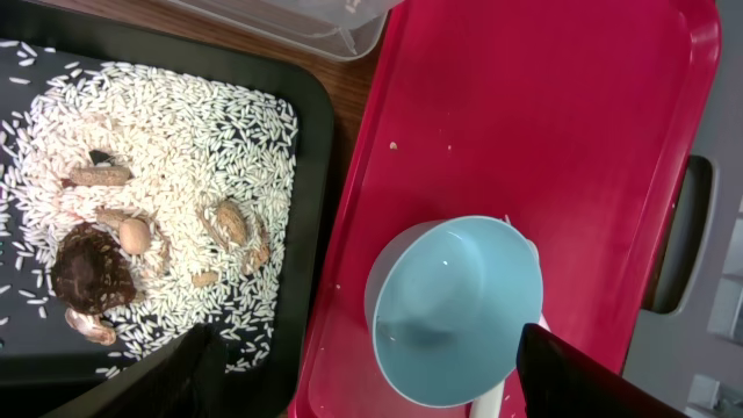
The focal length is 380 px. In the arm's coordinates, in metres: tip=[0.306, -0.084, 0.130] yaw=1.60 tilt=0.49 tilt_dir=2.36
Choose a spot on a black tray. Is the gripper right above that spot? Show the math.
Black tray: at (42, 382)
Where the gripper would land: (286, 239)
Error right in the image ≈ -0.124 m
Error up in the image ≈ -0.066 m
Image right, in the arm's axes = (cos(yaw), sin(yaw)) = (cos(1.60), sin(1.60)) = (-0.029, 1.000)
Image up, in the arm's axes = (-sin(yaw), cos(yaw)) = (-1.000, -0.029)
Move = error right × image right + error up × image up = -0.124 × (-0.029, 1.000) + (-0.066) × (-1.000, -0.029) = (0.070, -0.122) m
New position = tip + move = (0.306, -0.084) + (0.070, -0.122) = (0.376, -0.206) m
Length of the move = √(0.070² + (-0.122)²) = 0.141 m
Lined up (within 0.02 m)? 0.141 ≥ 0.02, so no
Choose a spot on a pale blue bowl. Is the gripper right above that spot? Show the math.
Pale blue bowl: at (453, 302)
Where the gripper would land: (286, 239)
Error right in the image ≈ 0.117 m
Error up in the image ≈ -0.053 m
Image right, in the arm's axes = (cos(yaw), sin(yaw)) = (cos(1.60), sin(1.60)) = (-0.029, 1.000)
Image up, in the arm's axes = (-sin(yaw), cos(yaw)) = (-1.000, -0.029)
Move = error right × image right + error up × image up = 0.117 × (-0.029, 1.000) + (-0.053) × (-1.000, -0.029) = (0.050, 0.119) m
New position = tip + move = (0.306, -0.084) + (0.050, 0.119) = (0.356, 0.035) m
Length of the move = √(0.050² + 0.119²) = 0.129 m
Lined up (within 0.02 m)? 0.129 ≥ 0.02, so no
